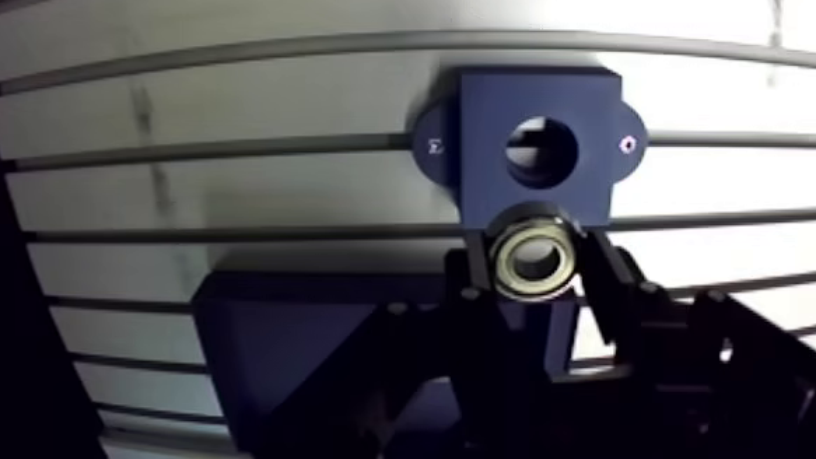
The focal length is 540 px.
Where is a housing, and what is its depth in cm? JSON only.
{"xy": [483, 115], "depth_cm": 23.8}
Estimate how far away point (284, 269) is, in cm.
29.3
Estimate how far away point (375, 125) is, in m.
0.261
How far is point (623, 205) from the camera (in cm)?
28.4
